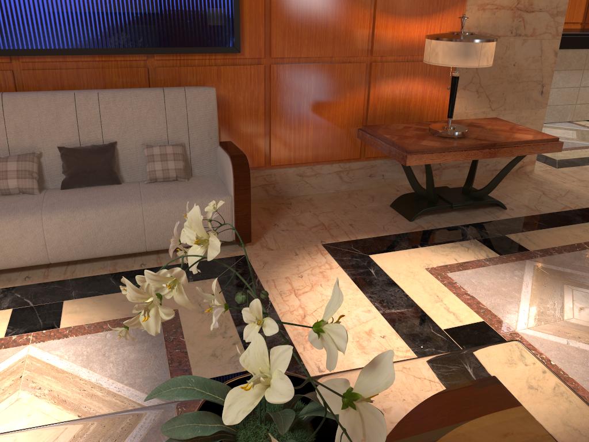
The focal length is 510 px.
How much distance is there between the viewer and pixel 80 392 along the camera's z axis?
2046 mm

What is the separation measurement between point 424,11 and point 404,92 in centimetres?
61

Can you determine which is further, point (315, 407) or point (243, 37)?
point (243, 37)

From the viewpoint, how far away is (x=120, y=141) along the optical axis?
3.17 m

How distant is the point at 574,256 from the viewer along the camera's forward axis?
323 centimetres

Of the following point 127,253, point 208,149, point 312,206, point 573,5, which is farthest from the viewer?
point 573,5

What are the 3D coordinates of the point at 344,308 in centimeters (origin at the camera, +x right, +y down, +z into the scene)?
(26, 56, 264)

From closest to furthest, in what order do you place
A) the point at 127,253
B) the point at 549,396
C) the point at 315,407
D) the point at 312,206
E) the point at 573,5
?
1. the point at 315,407
2. the point at 549,396
3. the point at 127,253
4. the point at 312,206
5. the point at 573,5

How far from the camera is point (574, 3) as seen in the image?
892 centimetres

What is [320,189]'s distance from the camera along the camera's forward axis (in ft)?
13.7

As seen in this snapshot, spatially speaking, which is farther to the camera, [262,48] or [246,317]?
[262,48]

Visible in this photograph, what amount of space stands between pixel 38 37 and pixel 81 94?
42cm

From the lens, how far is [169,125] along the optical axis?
10.6ft

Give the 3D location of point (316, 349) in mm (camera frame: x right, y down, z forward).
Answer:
(101, 680, 2327)

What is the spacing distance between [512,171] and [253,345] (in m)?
4.57

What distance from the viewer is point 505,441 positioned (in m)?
1.25

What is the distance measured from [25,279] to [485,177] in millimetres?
3769

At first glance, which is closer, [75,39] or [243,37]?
[75,39]

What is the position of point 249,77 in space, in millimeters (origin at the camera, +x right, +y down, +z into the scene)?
(-319, -871, 3604)

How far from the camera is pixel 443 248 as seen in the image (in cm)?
330

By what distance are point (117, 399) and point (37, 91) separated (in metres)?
2.10

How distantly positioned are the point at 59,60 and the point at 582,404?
3.21 meters

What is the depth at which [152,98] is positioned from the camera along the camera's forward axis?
3.19 meters
